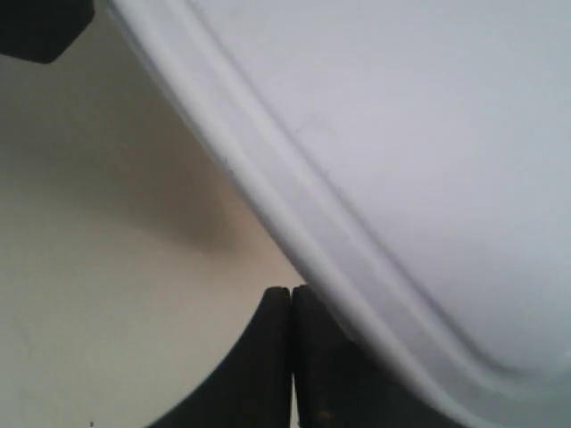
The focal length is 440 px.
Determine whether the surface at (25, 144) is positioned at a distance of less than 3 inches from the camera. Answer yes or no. no
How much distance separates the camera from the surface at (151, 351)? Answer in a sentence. The z-distance from the camera to the surface at (151, 351) is 6.3 inches.
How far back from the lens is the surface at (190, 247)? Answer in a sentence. The camera depth at the surface at (190, 247) is 6.5 inches.
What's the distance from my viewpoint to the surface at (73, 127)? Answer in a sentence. As far as I can tell, the surface at (73, 127) is 7.0 inches from the camera.
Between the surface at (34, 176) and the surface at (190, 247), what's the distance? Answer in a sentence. The distance separating the surface at (34, 176) and the surface at (190, 247) is roughly 2.8 inches.
